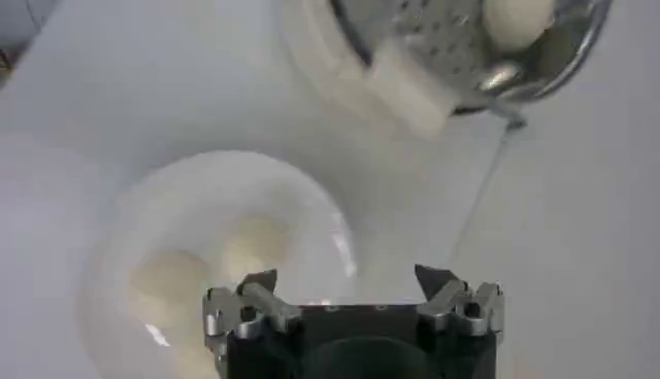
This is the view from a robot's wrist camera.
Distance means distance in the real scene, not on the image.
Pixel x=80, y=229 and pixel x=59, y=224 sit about 0.019m from each other.
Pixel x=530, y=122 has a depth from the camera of 0.527m.
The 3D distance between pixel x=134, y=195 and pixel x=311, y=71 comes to 0.238m.
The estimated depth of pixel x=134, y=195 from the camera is 0.365m.
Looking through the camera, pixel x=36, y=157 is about 0.327m away.
